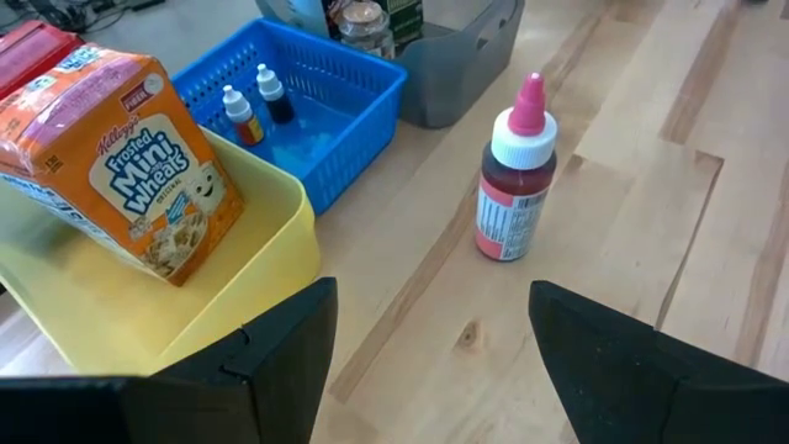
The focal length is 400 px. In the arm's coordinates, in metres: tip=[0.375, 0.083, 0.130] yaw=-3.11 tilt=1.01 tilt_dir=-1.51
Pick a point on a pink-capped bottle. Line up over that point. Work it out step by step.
Pink-capped bottle: pixel (519, 158)
Going straight down, the gripper lands at: (431, 405)
Error right in the picture ≈ 0.041 m
Error up in the picture ≈ 0.078 m
Picture right, in the arm's axes = (cos(yaw), sin(yaw)) = (cos(-3.11), sin(-3.11)) = (-1.000, -0.032)
Picture up, in the arm's axes = (-sin(yaw), cos(yaw)) = (0.032, -1.000)
Move = error right × picture right + error up × picture up = 0.041 × (-1.000, -0.032) + 0.078 × (0.032, -1.000) = (-0.039, -0.079) m
New position = tip + move = (0.375, 0.083) + (-0.039, -0.079) = (0.336, 0.004) m
Distance to move = √((-0.039)² + (-0.079)²) = 0.088 m
Lined up to begin with (within 0.02 m)? 0.088 ≥ 0.02, so no
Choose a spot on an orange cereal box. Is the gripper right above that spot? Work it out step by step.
Orange cereal box: pixel (107, 156)
Going straight down, the gripper lands at: (431, 405)
Error right in the picture ≈ -0.146 m
Error up in the picture ≈ 0.087 m
Picture right, in the arm's axes = (cos(yaw), sin(yaw)) = (cos(-3.11), sin(-3.11)) = (-1.000, -0.032)
Picture up, in the arm's axes = (-sin(yaw), cos(yaw)) = (0.032, -1.000)
Move = error right × picture right + error up × picture up = -0.146 × (-1.000, -0.032) + 0.087 × (0.032, -1.000) = (0.149, -0.082) m
New position = tip + move = (0.375, 0.083) + (0.149, -0.082) = (0.524, 0.001) m
Distance to move = √(0.149² + (-0.082)²) = 0.170 m
Lined up (within 0.02 m)? 0.170 ≥ 0.02, so no
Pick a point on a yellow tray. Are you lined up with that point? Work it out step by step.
Yellow tray: pixel (125, 322)
Going straight down, the gripper lands at: (431, 405)
Error right in the picture ≈ -0.188 m
Error up in the picture ≈ 0.052 m
Picture right, in the arm's axes = (cos(yaw), sin(yaw)) = (cos(-3.11), sin(-3.11)) = (-1.000, -0.032)
Picture up, in the arm's axes = (-sin(yaw), cos(yaw)) = (0.032, -1.000)
Move = error right × picture right + error up × picture up = -0.188 × (-1.000, -0.032) + 0.052 × (0.032, -1.000) = (0.190, -0.046) m
New position = tip + move = (0.375, 0.083) + (0.190, -0.046) = (0.565, 0.037) m
Distance to move = √(0.190² + (-0.046)²) = 0.195 m
Lined up (within 0.02 m)? 0.195 ≥ 0.02, so no
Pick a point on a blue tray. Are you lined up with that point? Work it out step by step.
Blue tray: pixel (343, 84)
Going straight down, the gripper lands at: (431, 405)
Error right in the picture ≈ -0.056 m
Error up in the picture ≈ 0.222 m
Picture right, in the arm's axes = (cos(yaw), sin(yaw)) = (cos(-3.11), sin(-3.11)) = (-1.000, -0.032)
Picture up, in the arm's axes = (-sin(yaw), cos(yaw)) = (0.032, -1.000)
Move = error right × picture right + error up × picture up = -0.056 × (-1.000, -0.032) + 0.222 × (0.032, -1.000) = (0.063, -0.220) m
New position = tip + move = (0.375, 0.083) + (0.063, -0.220) = (0.438, -0.137) m
Distance to move = √(0.063² + (-0.220)²) = 0.229 m
Lined up (within 0.02 m)? 0.229 ≥ 0.02, so no
